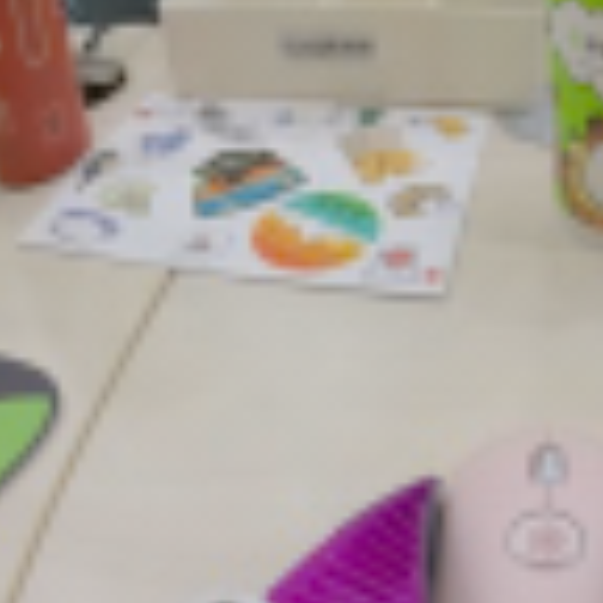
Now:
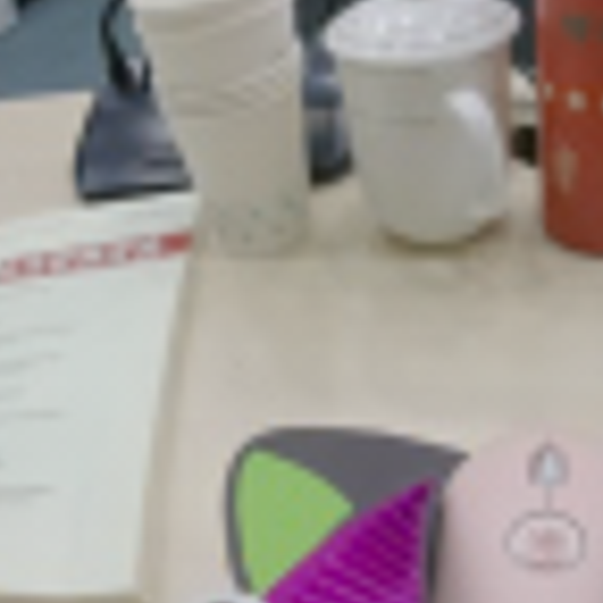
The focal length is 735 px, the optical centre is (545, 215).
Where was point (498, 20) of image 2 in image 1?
out of view
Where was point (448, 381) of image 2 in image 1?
out of view
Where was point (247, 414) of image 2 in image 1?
out of view
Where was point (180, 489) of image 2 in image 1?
out of view
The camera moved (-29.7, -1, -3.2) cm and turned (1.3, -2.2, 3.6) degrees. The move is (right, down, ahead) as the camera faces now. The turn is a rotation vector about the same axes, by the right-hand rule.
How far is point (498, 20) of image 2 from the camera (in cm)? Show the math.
In image 1: out of view, so can't triangulate
Estimated depth ~ 31.3 cm
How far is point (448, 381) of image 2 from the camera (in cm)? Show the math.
In image 1: out of view, so can't triangulate
Estimated depth ~ 28.7 cm
